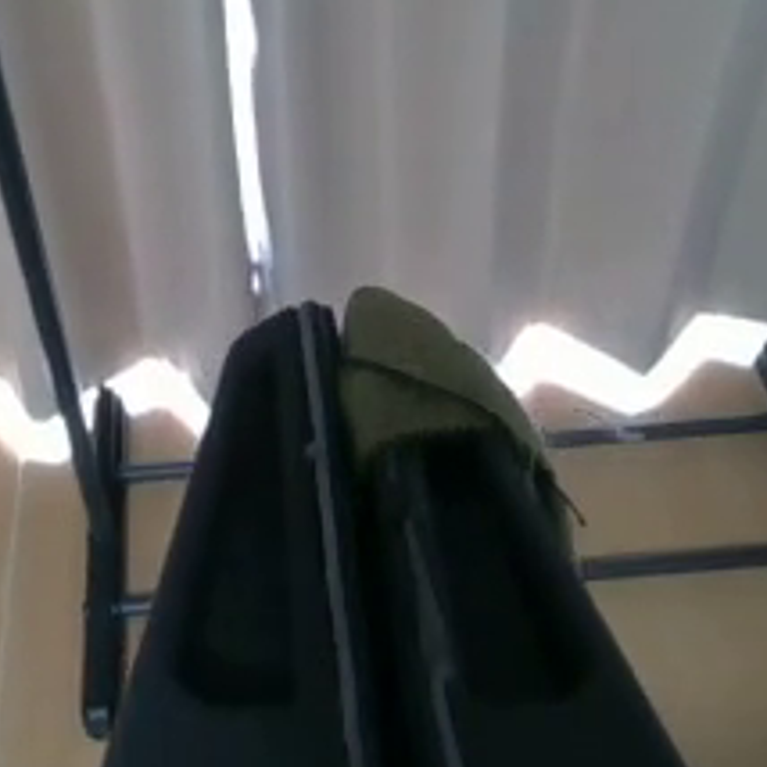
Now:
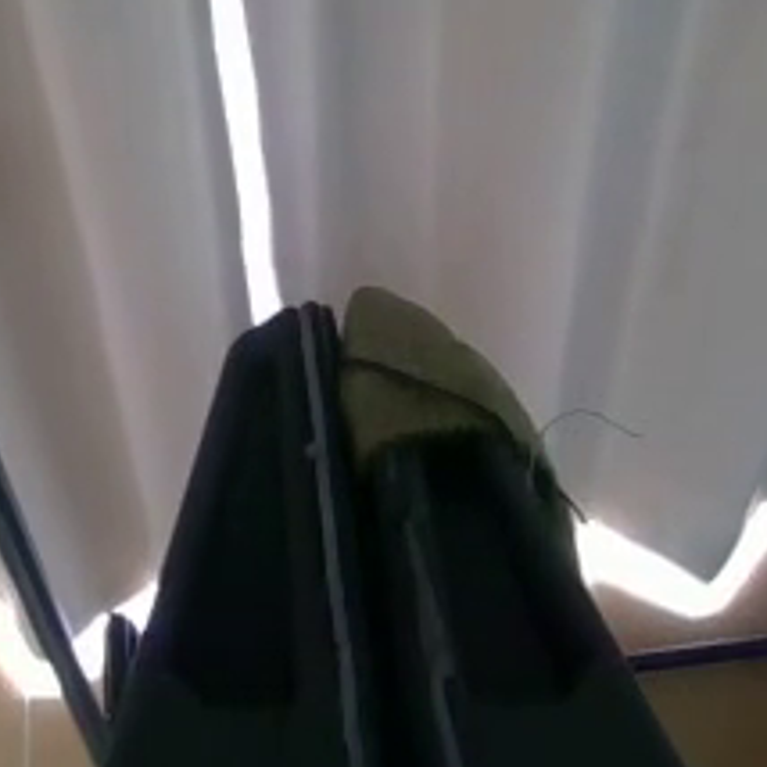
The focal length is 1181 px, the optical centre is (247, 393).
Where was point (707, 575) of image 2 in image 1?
[643, 368]
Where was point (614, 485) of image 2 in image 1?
[555, 289]
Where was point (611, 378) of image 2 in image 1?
[545, 149]
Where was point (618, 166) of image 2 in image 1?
out of view
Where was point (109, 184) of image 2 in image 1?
out of view
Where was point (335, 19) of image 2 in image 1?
out of view
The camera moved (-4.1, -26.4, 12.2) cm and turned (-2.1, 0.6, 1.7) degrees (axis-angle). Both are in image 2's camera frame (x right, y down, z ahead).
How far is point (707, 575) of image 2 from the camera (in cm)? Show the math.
Same point in image 1: (643, 368)
Lens distortion: small
With the camera's turn undone = (643, 368) rotated by (2.1, -0.6, -1.7) degrees = (628, 313)
Disparity in y = 313 - 575 = -262 px
Pixels from centre = 313 - 393 = -80 px
Depth = (focal length * move down - pixels from centre * move ahead) / disparity = (1181 * (-26.4) - (-80) * 12.2) / (-262) = (-31178.4 - (-976)) / (-262) = -30202.4 / (-262) = 115.3 cm
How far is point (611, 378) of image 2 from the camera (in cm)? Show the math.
Same point in image 1: (545, 149)
Lens distortion: small
With the camera's turn undone = (545, 149) rotated by (2.1, -0.6, -1.7) degrees = (526, 96)
Disparity in y = 96 - 378 = -282 px
Pixels from centre = 96 - 393 = -297 px
Depth = (focal length * move down - pixels from centre * move ahead) / disparity = (1181 * (-26.4) - (-297) * 12.2) / (-282) = (-31178.4 - (-3623.4)) / (-282) = -27555 / (-282) = 97.7 cm
